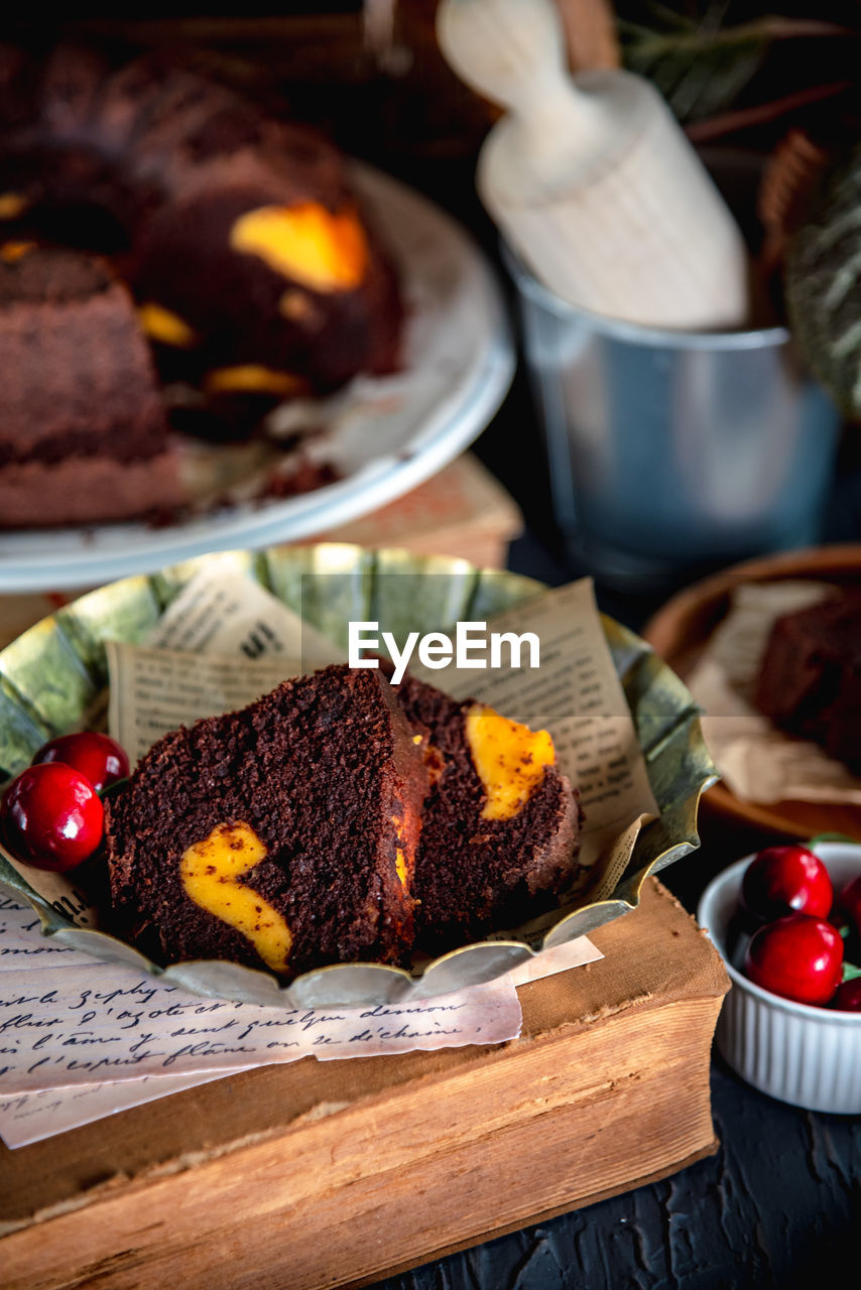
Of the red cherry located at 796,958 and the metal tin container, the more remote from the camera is the metal tin container.
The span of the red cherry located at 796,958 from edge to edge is 0.022 m.
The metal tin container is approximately 0.112 m in width.
